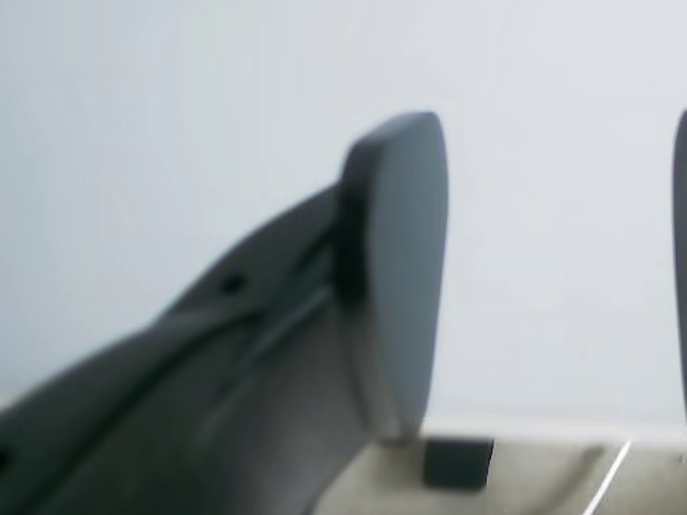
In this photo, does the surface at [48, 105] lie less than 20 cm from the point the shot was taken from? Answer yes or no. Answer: No
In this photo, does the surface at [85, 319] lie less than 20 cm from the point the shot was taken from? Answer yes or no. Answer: No
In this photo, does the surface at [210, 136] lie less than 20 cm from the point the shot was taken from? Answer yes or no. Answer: No
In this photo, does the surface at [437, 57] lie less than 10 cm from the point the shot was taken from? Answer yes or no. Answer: No
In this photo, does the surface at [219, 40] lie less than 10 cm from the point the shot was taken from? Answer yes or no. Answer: No
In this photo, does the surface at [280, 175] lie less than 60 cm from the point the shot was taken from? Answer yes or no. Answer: Yes
